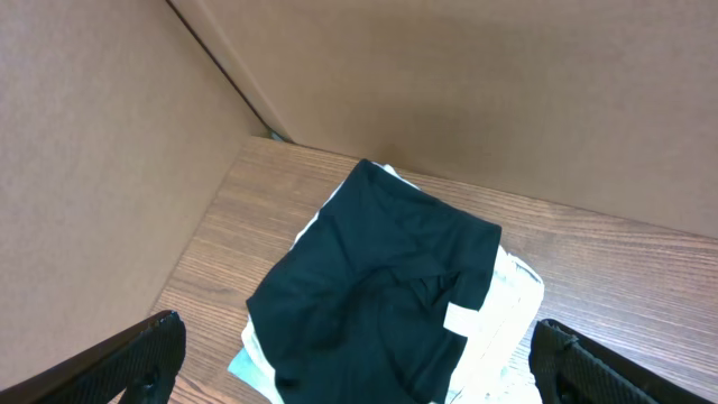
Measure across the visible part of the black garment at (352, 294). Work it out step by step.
True size ~ 21.7 cm
Opposite edges: (282, 259), (463, 350)
Size in pixels = sqrt((463 - 282)**2 + (350 - 259)**2) = 203 px
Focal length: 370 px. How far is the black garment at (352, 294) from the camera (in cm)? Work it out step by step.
Depth = focal length * true size / size in pixels = 370 * 21.7 / 203 = 39.6 cm
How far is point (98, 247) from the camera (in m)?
0.422
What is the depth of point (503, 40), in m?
0.282
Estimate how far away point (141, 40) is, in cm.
40.7
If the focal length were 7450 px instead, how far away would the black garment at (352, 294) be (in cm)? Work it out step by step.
Depth = focal length * true size / size in pixels = 7450 * 21.7 / 203 = 796.4 cm
